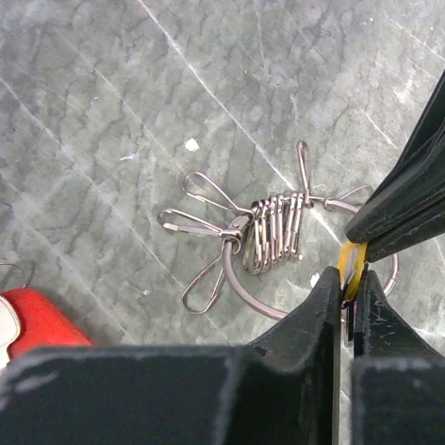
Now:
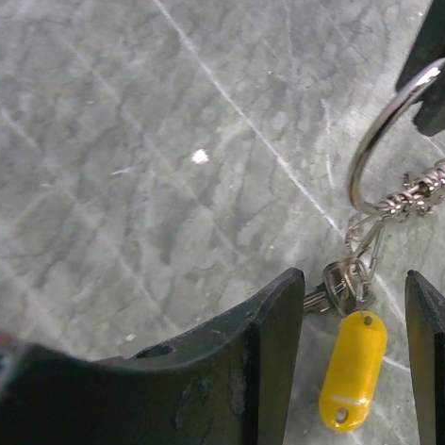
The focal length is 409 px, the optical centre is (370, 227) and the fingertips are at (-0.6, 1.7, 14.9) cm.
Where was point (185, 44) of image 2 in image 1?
[172, 46]
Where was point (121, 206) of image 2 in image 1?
[129, 187]
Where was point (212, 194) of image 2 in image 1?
[204, 176]
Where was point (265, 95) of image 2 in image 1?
[242, 92]
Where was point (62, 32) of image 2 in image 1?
[65, 35]
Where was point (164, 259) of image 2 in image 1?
[168, 230]
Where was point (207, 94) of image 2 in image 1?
[194, 91]
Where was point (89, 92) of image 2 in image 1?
[94, 89]
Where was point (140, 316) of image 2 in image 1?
[152, 275]
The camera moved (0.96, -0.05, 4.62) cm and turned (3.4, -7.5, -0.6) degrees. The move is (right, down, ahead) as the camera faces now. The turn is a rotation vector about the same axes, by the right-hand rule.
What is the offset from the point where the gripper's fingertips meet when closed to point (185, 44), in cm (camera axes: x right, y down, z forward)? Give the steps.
Match in image 1: (172, 46)
Lens distortion: small
Corrected for the turn = (172, 46) rotated by (-3.4, 7.5, 0.6) degrees = (240, 81)
Disparity in x = 240 - 185 = 55 px
Pixels from centre = 240 - 370 = -130 px
Depth = (focal length · move right - pixels from centre · move ahead) / disparity = (409 · 0.96 - (-130) · 4.62) / 55 = (392.64 - (-600.6)) / 55 = 993.24 / 55 = 18.1 cm
Right of the camera ≈ -8.3 cm
Down from the camera ≈ -8.2 cm
From the fingertips = (right, down, depth) - fingertips = (-8.3, -8.2, 18.1) - (-0.6, 1.7, 14.9) = (-7.7, -9.9, 3.2) cm
Between the fingers? no
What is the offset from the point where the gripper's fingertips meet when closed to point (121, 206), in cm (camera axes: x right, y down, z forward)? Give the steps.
Match in image 1: (129, 187)
Lens distortion: small
Corrected for the turn = (129, 187) rotated by (-3.4, 7.5, 0.6) degrees = (197, 211)
Disparity in x = 197 - 121 = 76 px
Pixels from centre = 197 - 370 = -173 px
Depth = (focal length · move right - pixels from centre · move ahead) / disparity = (409 · 0.96 - (-173) · 4.62) / 76 = (392.64 - (-799.26)) / 76 = 1191.9 / 76 = 15.7 cm
Right of the camera = (x - centre x) · depth / focal length = (121 - 370) · 15.7 / 409 = -9.6 cm
Down from the camera = (y - centre y) · depth / focal length = (206 - 227) · 15.7 / 409 = -0.8 cm
From the fingertips = (right, down, depth) - fingertips = (-9.6, -0.8, 15.7) - (-0.6, 1.7, 14.9) = (-9.0, -2.5, 0.8) cm
Between the fingers? no
